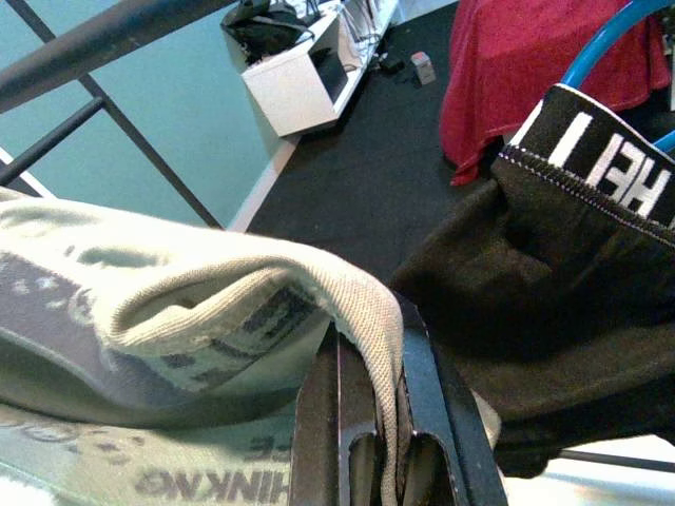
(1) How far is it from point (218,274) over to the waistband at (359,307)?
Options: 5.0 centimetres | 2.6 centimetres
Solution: 2.6 centimetres
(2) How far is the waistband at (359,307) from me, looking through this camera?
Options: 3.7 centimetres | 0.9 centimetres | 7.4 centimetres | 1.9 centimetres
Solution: 7.4 centimetres
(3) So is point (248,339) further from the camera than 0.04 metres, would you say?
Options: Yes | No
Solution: Yes
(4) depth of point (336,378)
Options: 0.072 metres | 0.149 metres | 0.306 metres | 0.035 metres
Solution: 0.072 metres
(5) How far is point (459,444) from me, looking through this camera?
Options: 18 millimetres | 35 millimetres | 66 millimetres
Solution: 66 millimetres
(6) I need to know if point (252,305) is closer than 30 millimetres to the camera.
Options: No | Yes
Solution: No
